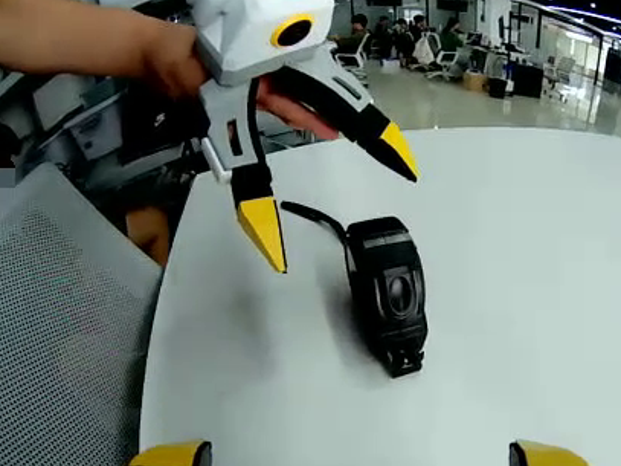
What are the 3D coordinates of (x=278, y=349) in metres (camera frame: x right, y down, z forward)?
(-0.027, 0.092, 0.247)

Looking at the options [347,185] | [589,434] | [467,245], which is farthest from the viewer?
[347,185]

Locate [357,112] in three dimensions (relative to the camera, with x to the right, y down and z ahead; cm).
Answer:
(3.0, -8.3, 21.0)

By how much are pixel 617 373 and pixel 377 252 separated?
23.5cm

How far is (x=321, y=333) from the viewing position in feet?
0.829

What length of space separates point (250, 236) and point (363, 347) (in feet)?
0.394

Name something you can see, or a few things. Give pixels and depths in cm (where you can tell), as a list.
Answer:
- mesh office chair (19, 423)
- tape measure (389, 294): 20.4 cm

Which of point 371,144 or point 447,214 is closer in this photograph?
point 371,144

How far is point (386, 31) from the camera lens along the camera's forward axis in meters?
4.953

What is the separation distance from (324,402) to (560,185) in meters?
0.470

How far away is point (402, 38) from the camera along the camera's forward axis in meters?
4.789

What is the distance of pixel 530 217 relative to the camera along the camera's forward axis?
336mm

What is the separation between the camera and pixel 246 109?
0.659 feet

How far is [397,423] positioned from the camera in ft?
0.593

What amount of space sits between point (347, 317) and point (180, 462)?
200 mm

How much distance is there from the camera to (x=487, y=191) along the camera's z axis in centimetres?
39.2

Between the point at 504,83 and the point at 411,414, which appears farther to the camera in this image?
the point at 504,83

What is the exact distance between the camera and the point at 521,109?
3322 mm
